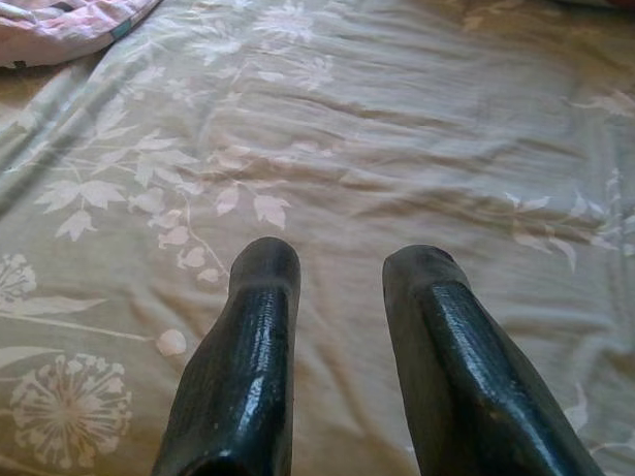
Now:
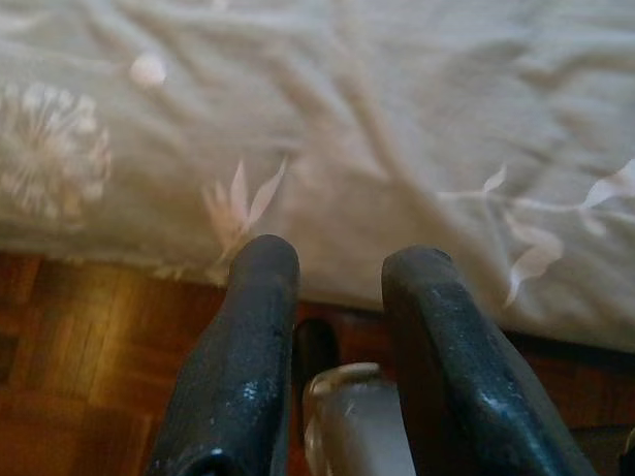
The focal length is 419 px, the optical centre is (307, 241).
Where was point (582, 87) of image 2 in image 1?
hidden
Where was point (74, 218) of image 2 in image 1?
[85, 470]
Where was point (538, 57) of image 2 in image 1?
hidden
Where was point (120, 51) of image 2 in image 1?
[151, 327]
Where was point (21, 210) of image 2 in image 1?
[38, 461]
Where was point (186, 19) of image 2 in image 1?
[204, 303]
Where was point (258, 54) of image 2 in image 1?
hidden
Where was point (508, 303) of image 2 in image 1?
out of view
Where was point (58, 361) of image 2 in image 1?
out of view
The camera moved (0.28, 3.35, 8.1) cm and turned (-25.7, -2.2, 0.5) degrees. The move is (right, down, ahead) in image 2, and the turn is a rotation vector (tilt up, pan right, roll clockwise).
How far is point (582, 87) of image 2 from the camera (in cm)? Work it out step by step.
Same point in image 1: hidden, so can't triangulate
Depth ~ 26.4 cm
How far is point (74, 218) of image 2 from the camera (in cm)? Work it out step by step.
Same point in image 1: (85, 470)
Lens distortion: small
Corrected for the turn = (85, 470) rotated by (25.7, 2.2, -0.5) degrees = (131, 262)
Shift in x = 131 - 74 = 57 px
Pixels from centre = 131 - 307 = -176 px
Depth = (focal length * move right - pixels from centre * move ahead) / shift = (419 * 0.28 - (-176) * 8.1) / 57 = (117.32 - (-1425.6)) / 57 = 1542.92 / 57 = 27.1 cm
